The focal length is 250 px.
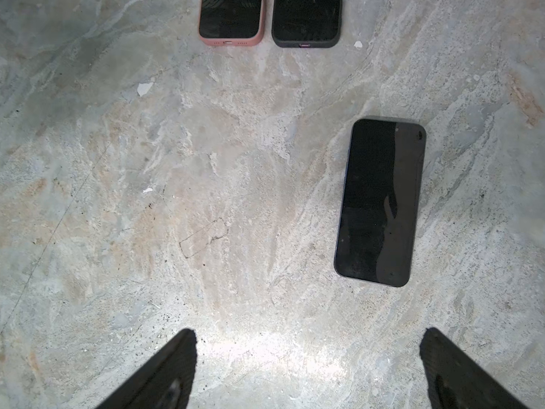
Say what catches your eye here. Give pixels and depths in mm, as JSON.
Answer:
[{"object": "phone", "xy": [381, 202], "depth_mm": 224}]

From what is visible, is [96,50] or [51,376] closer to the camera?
[51,376]

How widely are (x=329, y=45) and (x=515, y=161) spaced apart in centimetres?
21.3

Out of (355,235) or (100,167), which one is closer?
(355,235)

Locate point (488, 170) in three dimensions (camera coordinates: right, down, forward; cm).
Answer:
(20.6, -3.0, 20.9)

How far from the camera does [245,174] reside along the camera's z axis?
270mm

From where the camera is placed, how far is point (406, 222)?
0.22 metres

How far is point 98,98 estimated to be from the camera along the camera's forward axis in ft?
1.06

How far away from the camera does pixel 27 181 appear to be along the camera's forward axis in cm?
33.6

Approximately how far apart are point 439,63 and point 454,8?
0.189 ft

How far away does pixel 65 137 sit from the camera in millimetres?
329

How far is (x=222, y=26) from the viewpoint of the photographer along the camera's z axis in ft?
0.92

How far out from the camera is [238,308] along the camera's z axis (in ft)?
0.85

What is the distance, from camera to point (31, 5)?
36.0cm

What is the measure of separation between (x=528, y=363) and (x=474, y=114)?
217mm

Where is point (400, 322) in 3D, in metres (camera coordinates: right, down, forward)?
(0.121, 0.104, 0.219)

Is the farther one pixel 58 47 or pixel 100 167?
pixel 58 47

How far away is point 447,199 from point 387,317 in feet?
0.39
